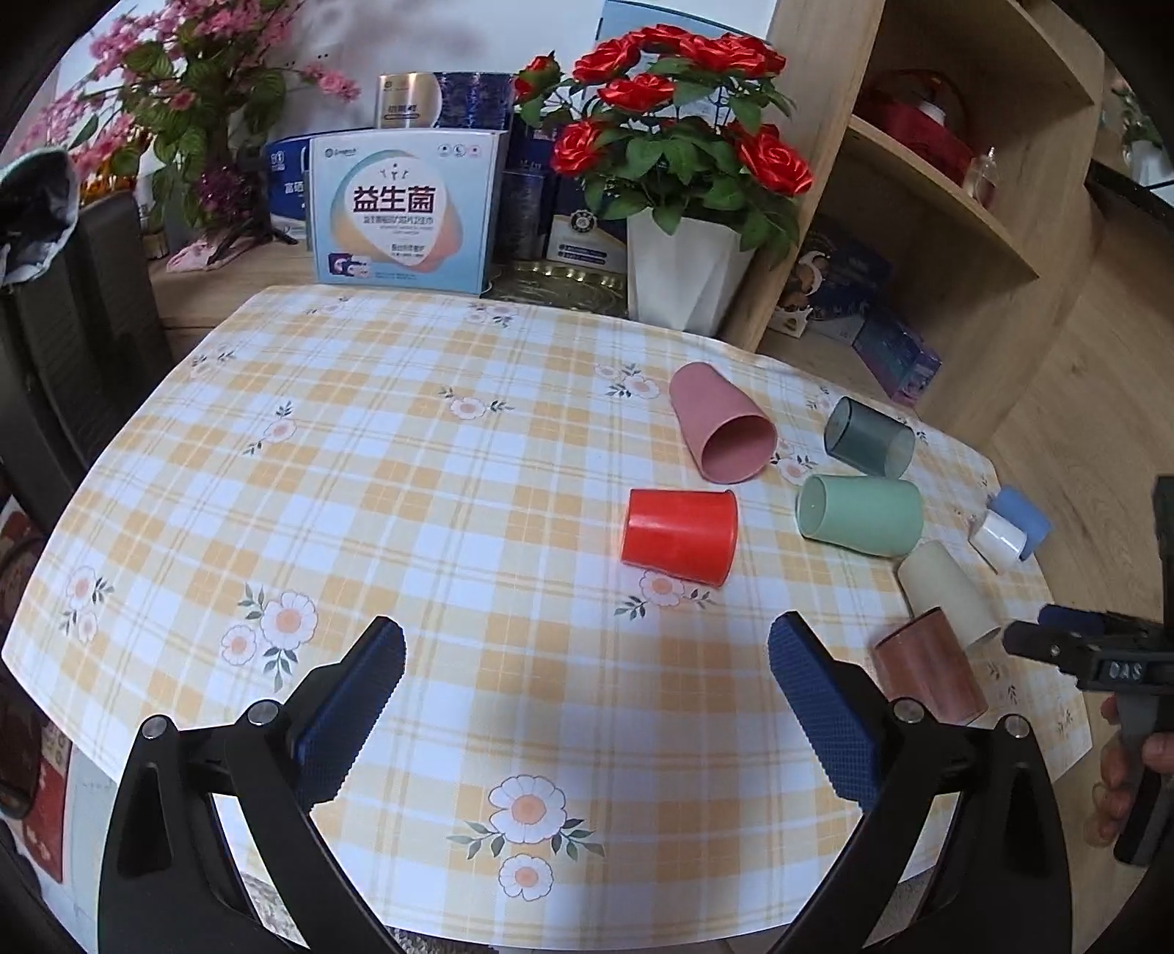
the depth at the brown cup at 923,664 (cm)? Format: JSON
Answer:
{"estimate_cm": 22.5}
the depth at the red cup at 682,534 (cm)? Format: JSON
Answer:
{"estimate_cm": 26.5}
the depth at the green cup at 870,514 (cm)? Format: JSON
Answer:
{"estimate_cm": 31.5}
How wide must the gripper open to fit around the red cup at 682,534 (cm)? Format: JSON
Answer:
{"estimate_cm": 6.8}
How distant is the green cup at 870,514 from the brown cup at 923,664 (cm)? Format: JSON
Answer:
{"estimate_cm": 13.3}
